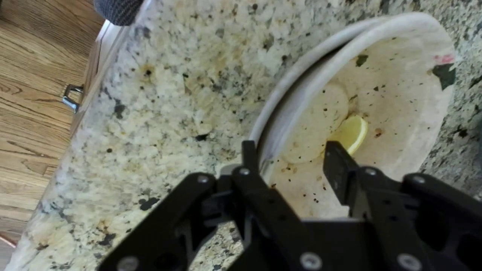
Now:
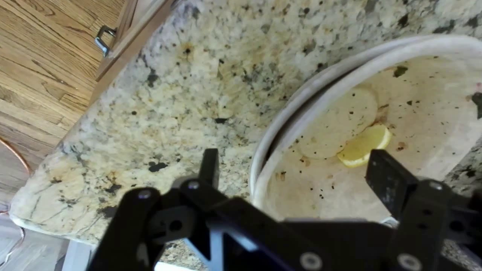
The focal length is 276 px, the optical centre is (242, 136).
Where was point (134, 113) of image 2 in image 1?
[109, 150]
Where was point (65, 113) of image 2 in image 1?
hidden
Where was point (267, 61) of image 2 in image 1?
[231, 65]
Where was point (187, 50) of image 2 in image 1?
[148, 72]
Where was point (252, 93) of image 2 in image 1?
[225, 101]
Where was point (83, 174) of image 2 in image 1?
[71, 232]
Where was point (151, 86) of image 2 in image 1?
[120, 117]
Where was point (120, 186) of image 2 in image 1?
[114, 235]
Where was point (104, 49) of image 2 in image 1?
[74, 105]
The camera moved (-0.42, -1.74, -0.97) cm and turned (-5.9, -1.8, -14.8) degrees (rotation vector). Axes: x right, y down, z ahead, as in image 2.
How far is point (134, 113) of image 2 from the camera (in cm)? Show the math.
In image 1: (109, 150)
Lens distortion: small
With the camera's turn undone = (109, 150) rotated by (5.9, 1.8, 14.8) degrees = (123, 89)
Parallax in y = 89 - 113 = -24 px
Pixels from centre = 89 - 136 = -47 px
Depth = (focal length · move down - pixels from centre · move ahead) / parallax = (276 · (-1.74) - (-47) · (-0.97)) / (-24) = (-480.24 - 45.59) / (-24) = -525.83 / (-24) = 21.9 cm
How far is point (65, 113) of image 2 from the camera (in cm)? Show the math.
In image 1: hidden, so can't triangulate
Estimated depth ≈ 120.7 cm
